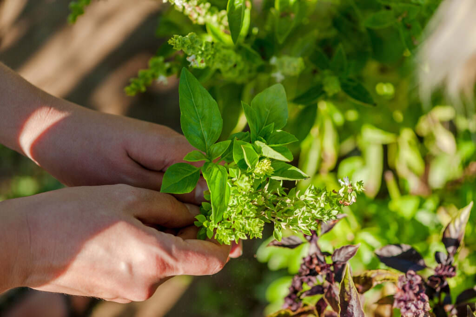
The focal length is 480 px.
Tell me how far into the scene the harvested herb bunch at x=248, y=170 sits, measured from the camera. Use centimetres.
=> 32.8 centimetres.
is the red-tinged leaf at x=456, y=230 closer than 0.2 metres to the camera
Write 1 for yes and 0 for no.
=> 0
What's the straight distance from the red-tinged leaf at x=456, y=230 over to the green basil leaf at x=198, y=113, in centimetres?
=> 23.6 centimetres.
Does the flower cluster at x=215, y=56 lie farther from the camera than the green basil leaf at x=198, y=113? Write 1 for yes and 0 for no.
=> 1
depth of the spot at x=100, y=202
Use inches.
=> 14.0 inches.
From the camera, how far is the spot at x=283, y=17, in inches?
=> 17.8 inches.
